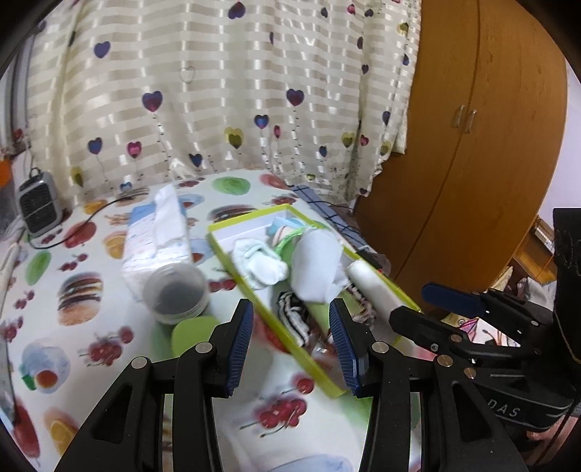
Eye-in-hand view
depth of point (271,95) (cm) = 57.0
distance point (451,304) to point (202,187) (cm) = 50.4
nearest pick (point (202,187), point (350,180)) = point (202,187)
distance from camera to point (306,85) (cm) = 61.6
